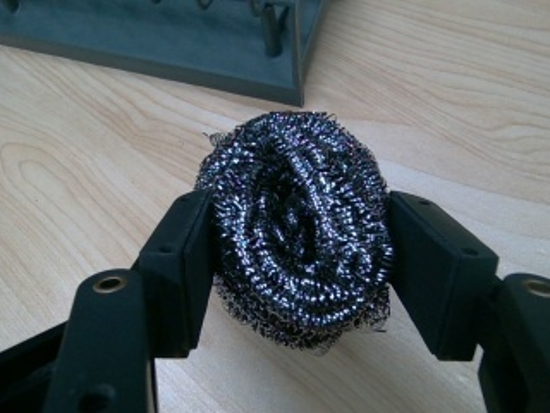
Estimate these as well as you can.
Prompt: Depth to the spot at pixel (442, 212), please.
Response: 3.6 inches

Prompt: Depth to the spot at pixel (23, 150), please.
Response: 8.3 inches

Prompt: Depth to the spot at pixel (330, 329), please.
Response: 3.4 inches

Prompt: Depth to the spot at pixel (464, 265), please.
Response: 2.8 inches

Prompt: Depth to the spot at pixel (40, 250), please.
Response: 7.2 inches

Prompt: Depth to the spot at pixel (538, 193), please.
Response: 6.3 inches

